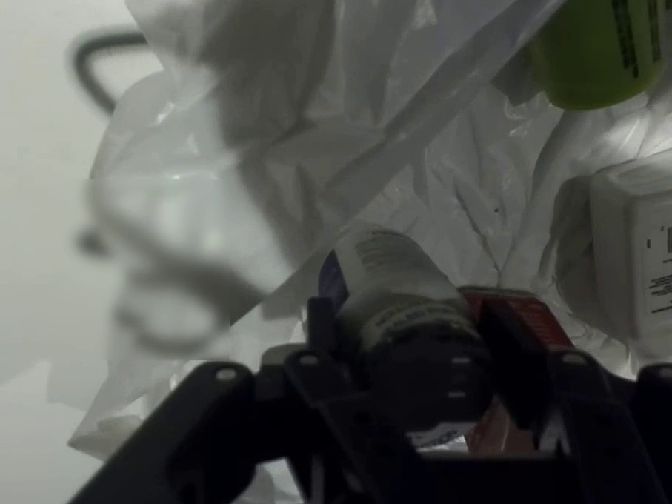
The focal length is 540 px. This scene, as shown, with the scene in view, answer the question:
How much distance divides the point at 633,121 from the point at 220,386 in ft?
0.644

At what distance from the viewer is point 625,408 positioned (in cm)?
10.3

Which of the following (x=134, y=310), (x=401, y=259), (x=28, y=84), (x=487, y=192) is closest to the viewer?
(x=401, y=259)

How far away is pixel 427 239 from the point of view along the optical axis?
0.238m

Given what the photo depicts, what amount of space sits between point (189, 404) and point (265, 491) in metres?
0.124

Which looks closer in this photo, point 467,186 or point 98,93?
point 98,93

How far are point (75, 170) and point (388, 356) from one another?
15.6 centimetres

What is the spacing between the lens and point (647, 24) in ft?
0.547

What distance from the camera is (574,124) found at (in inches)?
8.69

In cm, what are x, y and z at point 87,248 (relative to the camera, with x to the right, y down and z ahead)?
(-11.0, -0.1, 23.7)

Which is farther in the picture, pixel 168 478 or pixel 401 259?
pixel 401 259

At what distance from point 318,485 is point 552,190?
0.174 m

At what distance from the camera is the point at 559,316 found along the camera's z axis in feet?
0.852

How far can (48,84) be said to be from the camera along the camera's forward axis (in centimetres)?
20.2

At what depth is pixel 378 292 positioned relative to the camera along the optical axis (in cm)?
16.1

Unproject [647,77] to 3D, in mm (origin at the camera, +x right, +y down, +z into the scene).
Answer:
(99, -55, 178)

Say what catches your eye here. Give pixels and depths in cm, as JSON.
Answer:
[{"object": "white cylindrical bottle", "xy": [392, 265], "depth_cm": 17.5}]

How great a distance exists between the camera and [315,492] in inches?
4.13
